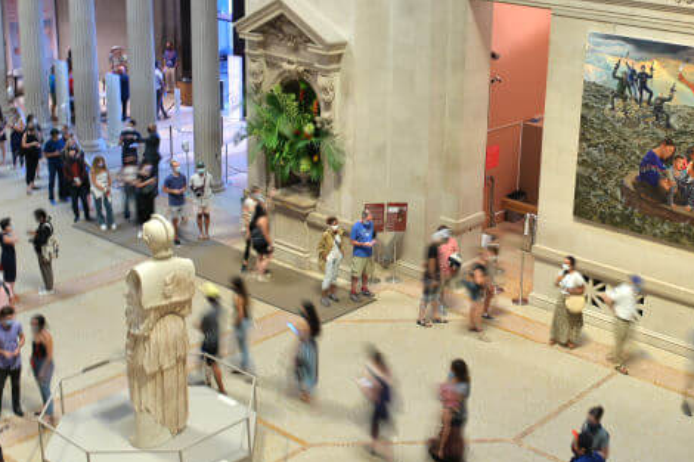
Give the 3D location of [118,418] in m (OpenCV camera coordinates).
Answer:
(-2.34, 1.93, 11.12)

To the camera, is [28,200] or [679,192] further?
[28,200]

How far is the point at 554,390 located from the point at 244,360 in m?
3.67

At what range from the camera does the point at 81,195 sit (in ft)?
59.0

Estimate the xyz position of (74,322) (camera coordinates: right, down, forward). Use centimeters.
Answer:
(-353, 118, 1402)

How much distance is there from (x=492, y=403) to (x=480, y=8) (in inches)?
231

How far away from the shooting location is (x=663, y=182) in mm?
12658

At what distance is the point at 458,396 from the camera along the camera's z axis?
957 centimetres

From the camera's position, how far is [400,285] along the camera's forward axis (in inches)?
604

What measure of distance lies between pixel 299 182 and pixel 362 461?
6423 mm

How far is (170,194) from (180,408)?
25.6 ft

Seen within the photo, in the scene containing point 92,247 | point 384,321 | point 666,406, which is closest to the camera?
point 666,406

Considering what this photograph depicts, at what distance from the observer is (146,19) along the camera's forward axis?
66.5 ft

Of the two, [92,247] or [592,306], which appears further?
[92,247]

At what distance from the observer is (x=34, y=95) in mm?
23600

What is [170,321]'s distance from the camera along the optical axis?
9.80m

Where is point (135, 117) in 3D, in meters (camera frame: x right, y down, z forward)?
(-4.12, -2.24, 20.72)

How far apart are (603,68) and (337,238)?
4599mm

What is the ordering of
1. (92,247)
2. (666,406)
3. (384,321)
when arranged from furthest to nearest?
1. (92,247)
2. (384,321)
3. (666,406)

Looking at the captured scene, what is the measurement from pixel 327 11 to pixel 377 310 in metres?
4.30

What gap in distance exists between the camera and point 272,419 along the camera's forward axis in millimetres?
11579

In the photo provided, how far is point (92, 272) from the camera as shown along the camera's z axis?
1579 cm

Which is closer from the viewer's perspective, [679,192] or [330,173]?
[679,192]
